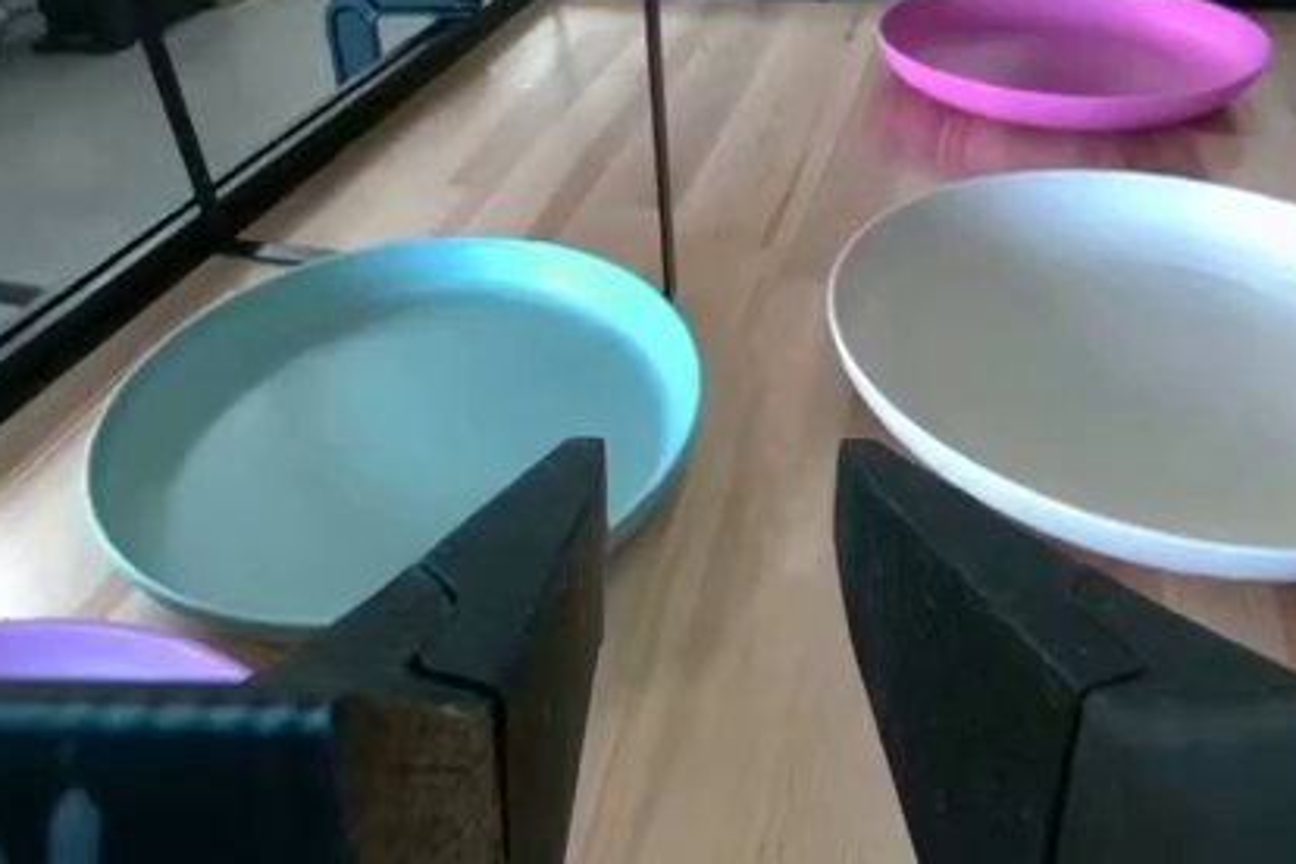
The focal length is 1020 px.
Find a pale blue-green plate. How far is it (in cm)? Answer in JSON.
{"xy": [389, 408], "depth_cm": 33.9}
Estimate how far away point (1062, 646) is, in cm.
6.4
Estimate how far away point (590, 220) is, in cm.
44.6
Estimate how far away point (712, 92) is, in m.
0.565
